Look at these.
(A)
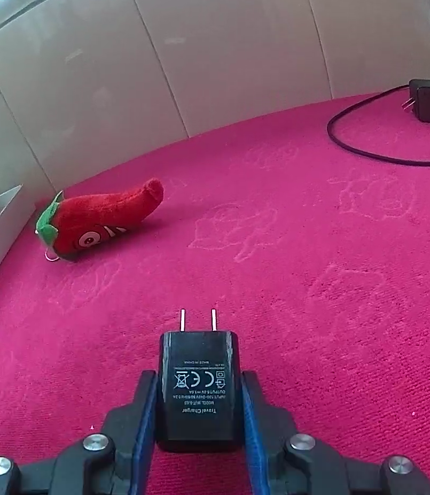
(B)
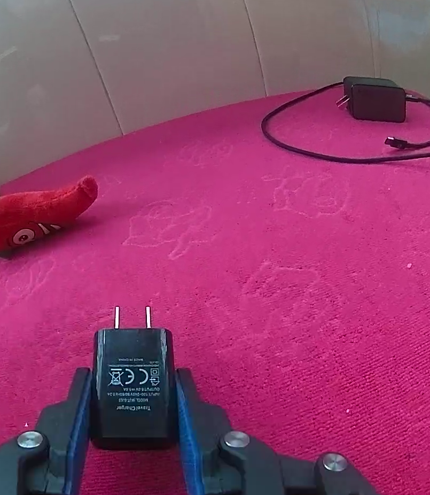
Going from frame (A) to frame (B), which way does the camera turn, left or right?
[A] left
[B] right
[B] right
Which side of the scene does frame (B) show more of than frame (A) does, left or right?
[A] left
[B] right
[B] right
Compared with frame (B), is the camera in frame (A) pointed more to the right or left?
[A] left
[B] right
[A] left
